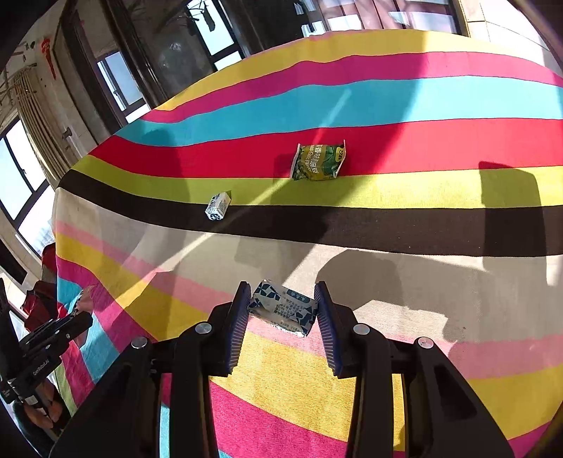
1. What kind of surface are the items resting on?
They are resting on a cloth with bright, multicoloured stripes.
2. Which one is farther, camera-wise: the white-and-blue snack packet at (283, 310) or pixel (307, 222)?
pixel (307, 222)
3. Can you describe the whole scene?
A black two-fingered gripper reaches over a surface with a few small packets on it. Another black robot gripper is visible at the left edge. Windows and a curtain can be seen in the background.
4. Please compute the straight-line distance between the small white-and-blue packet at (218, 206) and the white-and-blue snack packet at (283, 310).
6.7 in
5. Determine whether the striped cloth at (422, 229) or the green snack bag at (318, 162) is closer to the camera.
the striped cloth
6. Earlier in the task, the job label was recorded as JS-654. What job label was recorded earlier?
The job label recorded earlier was JS-654.
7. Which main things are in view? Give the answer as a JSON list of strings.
["striped cloth", "green packet", "small white item", "white-and-blue packet", "black gripper fingers", "second black gripper", "windows", "curtain"]
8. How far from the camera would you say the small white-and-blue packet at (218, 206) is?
9.5 in
